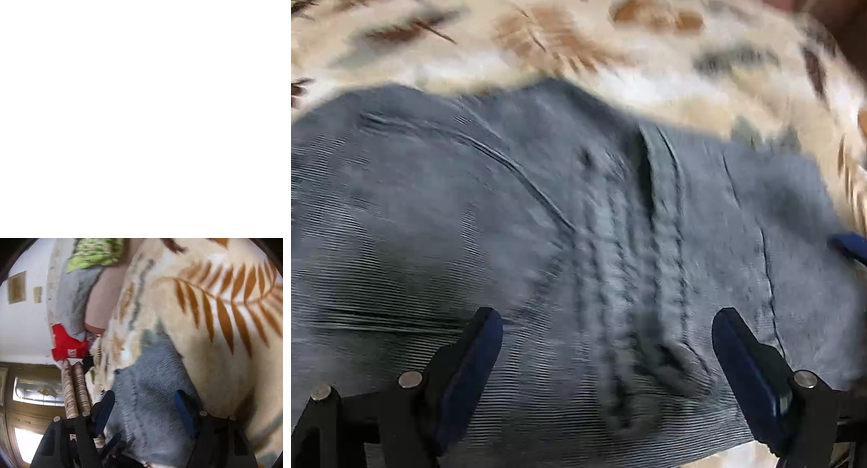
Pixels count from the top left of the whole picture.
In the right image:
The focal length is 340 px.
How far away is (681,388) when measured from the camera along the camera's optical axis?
138 mm

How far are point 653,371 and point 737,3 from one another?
63.0 centimetres

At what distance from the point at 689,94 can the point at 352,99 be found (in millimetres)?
257

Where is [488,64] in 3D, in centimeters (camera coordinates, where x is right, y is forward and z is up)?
(-8.1, 25.6, 14.5)

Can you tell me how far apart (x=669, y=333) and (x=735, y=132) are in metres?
0.18

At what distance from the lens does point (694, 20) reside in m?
0.37

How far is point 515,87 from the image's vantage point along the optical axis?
231 mm

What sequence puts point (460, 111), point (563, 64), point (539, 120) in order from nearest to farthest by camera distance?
1. point (460, 111)
2. point (539, 120)
3. point (563, 64)

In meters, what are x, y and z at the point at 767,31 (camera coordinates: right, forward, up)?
(0.297, 0.401, 0.327)

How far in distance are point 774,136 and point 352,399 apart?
0.34m

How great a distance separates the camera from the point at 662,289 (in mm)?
160

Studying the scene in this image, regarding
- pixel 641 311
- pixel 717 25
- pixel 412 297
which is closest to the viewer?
pixel 412 297

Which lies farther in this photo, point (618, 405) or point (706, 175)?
point (706, 175)

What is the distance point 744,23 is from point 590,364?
52.8 centimetres

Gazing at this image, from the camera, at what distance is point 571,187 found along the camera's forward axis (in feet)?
0.63

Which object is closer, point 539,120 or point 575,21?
point 539,120

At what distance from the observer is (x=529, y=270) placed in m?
0.16

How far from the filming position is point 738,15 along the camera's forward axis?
1.366ft

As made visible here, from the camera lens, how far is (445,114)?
0.570ft

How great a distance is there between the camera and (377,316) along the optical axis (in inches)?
4.68

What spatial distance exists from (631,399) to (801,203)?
0.19 metres

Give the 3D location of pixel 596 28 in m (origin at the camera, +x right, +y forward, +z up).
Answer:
(0.015, 0.313, 0.223)

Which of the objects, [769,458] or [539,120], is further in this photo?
[539,120]
